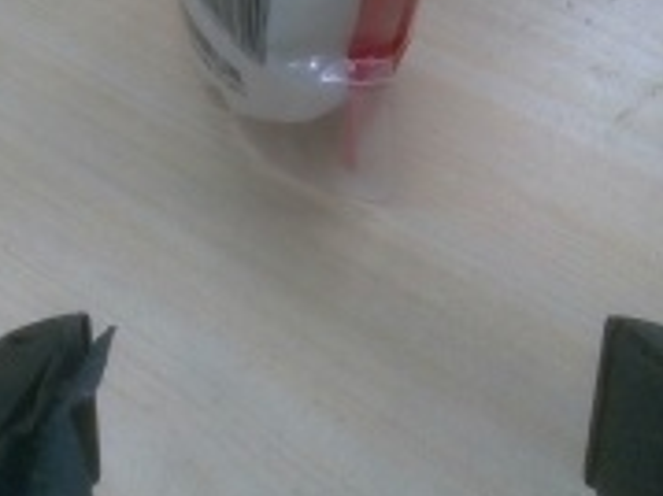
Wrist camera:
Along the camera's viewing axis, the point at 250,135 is 20 centimetres out.
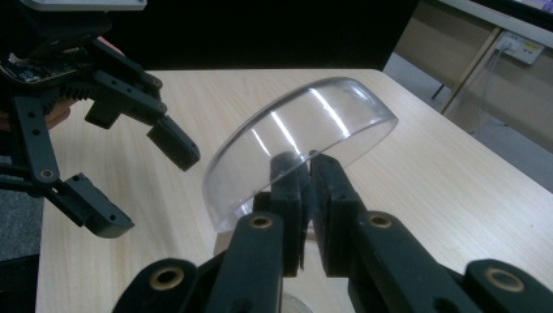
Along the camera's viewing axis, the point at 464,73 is 123 centimetres out.
